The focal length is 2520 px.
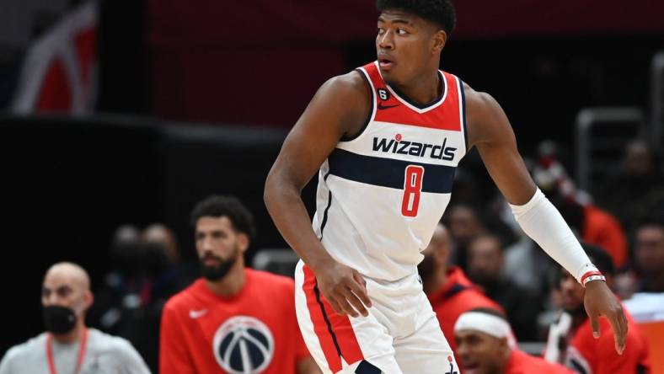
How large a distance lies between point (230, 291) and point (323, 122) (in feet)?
17.8

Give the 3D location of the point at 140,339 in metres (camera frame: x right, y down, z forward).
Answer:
(-1.49, 1.18, 19.55)

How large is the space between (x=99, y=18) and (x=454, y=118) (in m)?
18.6

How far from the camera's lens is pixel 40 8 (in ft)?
91.4

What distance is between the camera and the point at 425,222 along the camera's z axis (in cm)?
986

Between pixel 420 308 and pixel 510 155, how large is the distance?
3.04 feet

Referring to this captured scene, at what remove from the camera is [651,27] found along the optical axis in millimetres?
25516

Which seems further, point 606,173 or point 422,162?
point 606,173

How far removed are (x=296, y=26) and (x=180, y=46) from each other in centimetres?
164

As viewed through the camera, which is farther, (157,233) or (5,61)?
(5,61)

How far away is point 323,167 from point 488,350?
445 centimetres

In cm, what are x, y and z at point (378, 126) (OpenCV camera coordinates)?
(18, -23, 955)

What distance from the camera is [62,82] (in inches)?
1065

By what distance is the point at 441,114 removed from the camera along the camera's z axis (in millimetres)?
9898

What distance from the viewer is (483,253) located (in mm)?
21062

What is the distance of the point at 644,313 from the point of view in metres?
14.5

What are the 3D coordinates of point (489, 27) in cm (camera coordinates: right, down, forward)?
(162, -163, 2581)

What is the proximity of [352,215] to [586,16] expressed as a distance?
52.9 ft

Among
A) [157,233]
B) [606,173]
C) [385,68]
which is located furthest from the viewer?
[606,173]

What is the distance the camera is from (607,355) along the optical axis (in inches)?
535

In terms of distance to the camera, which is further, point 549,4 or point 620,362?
point 549,4

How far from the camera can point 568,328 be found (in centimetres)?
1452

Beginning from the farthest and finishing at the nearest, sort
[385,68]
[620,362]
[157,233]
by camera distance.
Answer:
[157,233] > [620,362] > [385,68]
